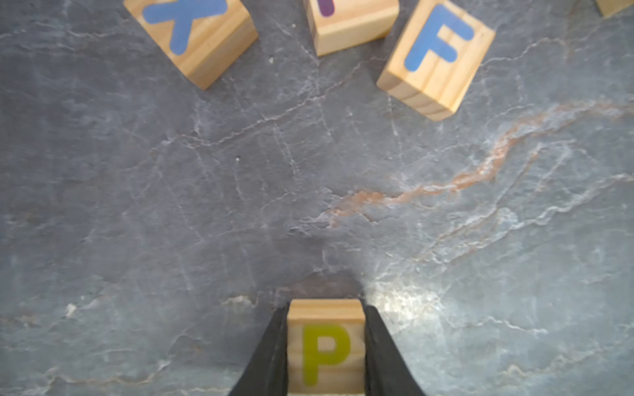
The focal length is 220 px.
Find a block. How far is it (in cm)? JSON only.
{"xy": [443, 44], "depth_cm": 7.9}
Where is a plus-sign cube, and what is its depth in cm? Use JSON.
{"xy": [346, 23], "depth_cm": 7.7}
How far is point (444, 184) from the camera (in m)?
0.098
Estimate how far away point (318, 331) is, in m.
0.083
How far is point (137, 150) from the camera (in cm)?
9.0
